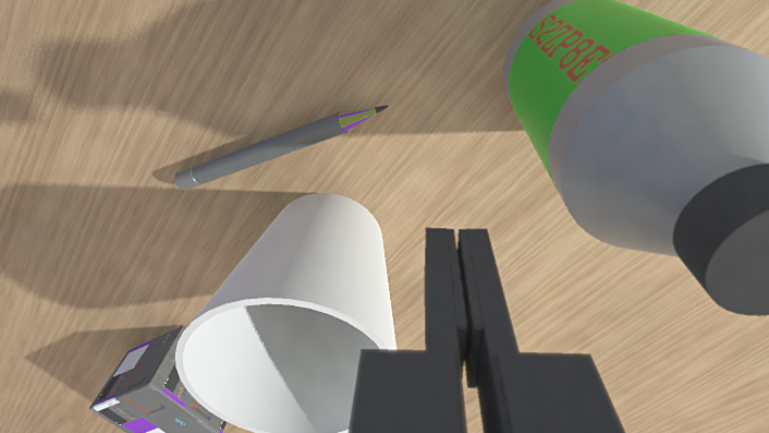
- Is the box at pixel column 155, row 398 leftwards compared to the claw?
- yes
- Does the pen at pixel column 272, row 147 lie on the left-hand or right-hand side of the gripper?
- left
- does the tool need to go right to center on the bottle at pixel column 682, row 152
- yes
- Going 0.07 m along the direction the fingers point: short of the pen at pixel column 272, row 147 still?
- yes
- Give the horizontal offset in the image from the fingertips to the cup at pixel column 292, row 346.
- 0.075 m left
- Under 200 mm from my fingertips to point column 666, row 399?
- no
